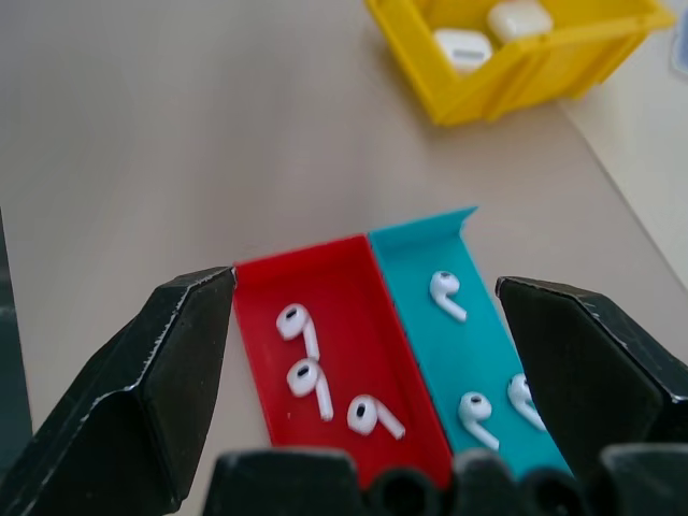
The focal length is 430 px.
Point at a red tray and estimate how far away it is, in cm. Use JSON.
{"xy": [333, 278], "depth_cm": 23.6}
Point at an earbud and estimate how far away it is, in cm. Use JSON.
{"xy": [474, 407], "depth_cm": 21.7}
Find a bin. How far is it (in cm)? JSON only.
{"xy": [531, 70], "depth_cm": 26.2}
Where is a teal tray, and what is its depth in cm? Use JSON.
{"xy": [426, 252], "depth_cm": 25.7}
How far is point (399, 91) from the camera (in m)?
0.302
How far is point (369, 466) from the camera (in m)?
0.203
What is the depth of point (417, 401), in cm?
21.0
